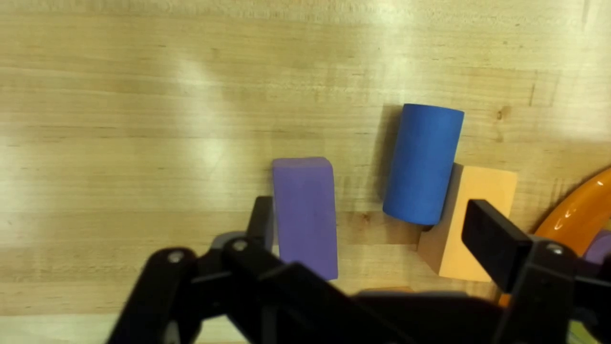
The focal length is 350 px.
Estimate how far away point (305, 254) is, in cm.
22.1
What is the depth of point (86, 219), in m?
0.245
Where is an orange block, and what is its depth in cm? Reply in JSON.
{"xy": [478, 183], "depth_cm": 22.2}
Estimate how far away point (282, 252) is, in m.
0.219
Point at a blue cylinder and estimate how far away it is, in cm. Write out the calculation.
Position in the image: (431, 123)
Edges: (411, 222), (434, 106)
Size in the image = √((434 - 411)² + (222 - 106)²) = 118 px
Physical size ≈ 7.4 cm
Distance = focal length · physical size / size in the image = 350 · 7.4 / 118 = 21.9 cm
